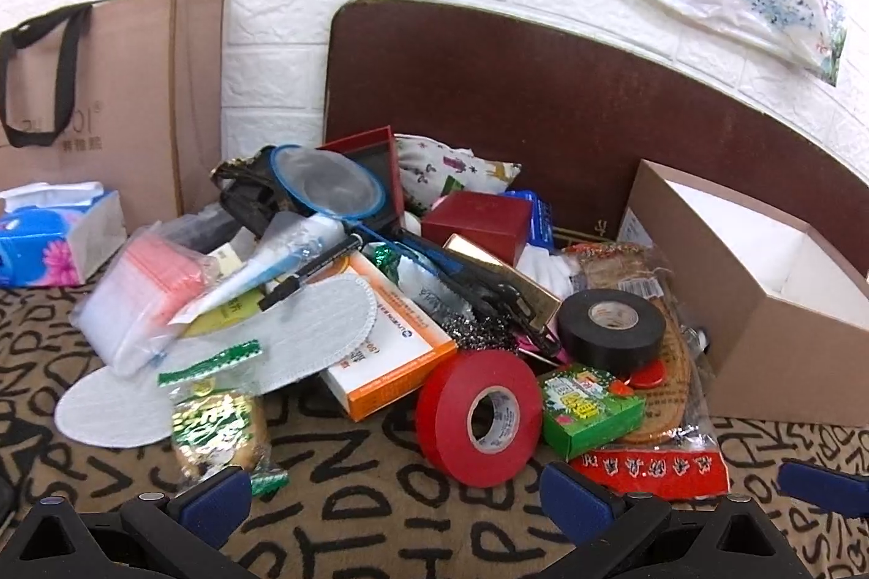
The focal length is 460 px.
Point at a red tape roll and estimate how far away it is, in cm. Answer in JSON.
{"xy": [500, 376], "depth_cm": 23.2}
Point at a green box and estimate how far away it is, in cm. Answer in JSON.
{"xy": [585, 417], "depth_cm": 23.6}
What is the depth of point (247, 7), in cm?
35.2
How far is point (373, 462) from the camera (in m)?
0.243
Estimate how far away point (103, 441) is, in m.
0.224
